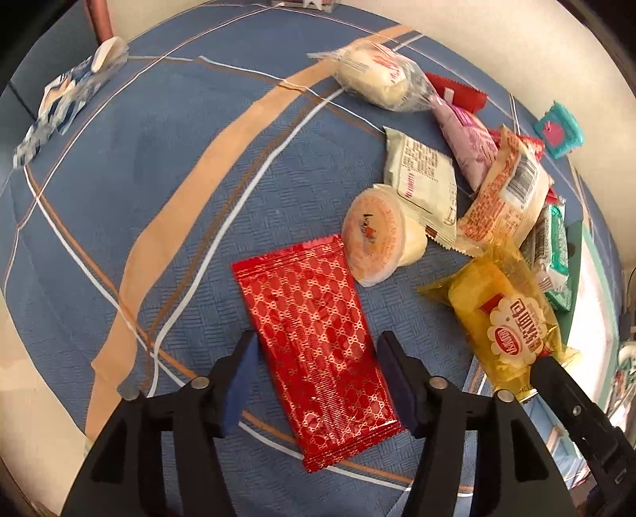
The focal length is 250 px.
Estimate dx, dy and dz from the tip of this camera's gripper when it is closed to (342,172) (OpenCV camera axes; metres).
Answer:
(0.016, -0.096, 0.010)

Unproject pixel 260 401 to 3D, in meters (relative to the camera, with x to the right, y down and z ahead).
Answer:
(-0.028, 0.063, 0.107)

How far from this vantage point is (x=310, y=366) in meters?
0.106

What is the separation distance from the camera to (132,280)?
0.110 metres

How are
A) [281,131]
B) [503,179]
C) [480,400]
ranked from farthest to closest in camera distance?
[281,131]
[503,179]
[480,400]

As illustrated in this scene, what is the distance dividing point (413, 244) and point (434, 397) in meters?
0.069

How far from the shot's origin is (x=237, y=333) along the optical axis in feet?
0.371

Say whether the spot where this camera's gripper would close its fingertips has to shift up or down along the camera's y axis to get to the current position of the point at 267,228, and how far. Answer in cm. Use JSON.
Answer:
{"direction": "up", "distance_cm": 5.9}

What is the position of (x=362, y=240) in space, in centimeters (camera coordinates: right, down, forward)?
(2.0, -1.5, 10.8)

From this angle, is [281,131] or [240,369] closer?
[240,369]

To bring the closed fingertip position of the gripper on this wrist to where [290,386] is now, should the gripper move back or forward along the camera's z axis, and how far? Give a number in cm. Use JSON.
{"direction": "back", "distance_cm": 2.8}

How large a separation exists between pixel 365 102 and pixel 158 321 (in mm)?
212

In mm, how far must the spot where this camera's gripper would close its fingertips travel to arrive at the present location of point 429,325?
67

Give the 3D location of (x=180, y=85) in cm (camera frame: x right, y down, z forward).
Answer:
(-12.7, -17.5, 14.9)

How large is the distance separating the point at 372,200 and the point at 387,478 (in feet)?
0.520

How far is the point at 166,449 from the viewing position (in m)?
0.088

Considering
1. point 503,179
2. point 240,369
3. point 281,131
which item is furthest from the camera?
point 281,131

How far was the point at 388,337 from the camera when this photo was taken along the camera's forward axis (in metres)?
0.098

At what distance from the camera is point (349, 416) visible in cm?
10.3

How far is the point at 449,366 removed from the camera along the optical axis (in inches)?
5.06

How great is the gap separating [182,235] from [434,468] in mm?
145

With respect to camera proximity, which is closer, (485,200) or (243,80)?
(485,200)

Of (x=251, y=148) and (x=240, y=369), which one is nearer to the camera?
(x=240, y=369)

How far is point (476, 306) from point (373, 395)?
65mm

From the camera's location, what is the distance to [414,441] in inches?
4.51

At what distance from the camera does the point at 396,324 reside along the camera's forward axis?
0.128 m

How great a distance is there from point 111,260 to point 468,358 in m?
0.236
